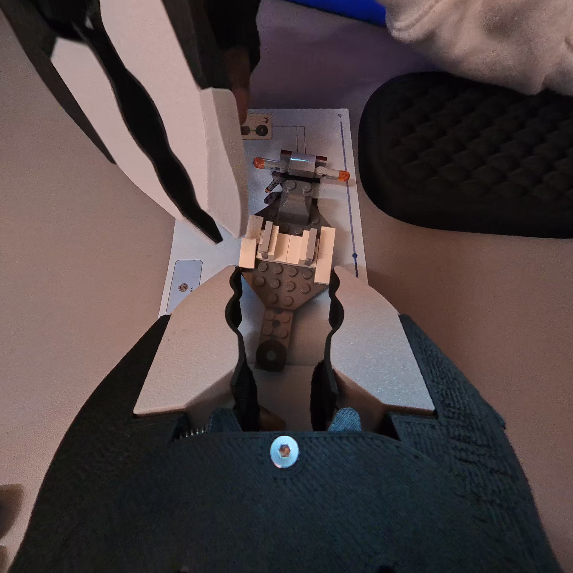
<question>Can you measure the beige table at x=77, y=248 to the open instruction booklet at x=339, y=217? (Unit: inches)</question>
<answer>~6.9 in</answer>
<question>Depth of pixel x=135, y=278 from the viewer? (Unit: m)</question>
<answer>Somewhere near 0.151 m.</answer>
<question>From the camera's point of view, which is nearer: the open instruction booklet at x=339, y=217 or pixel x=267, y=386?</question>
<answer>Pixel x=267, y=386 is closest.</answer>
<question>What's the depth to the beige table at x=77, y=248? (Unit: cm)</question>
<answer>Roughly 15.6 cm from the viewpoint.</answer>
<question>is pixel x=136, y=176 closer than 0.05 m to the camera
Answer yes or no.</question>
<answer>no</answer>
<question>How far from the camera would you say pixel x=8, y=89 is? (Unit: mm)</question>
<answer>Depth: 194 mm.</answer>
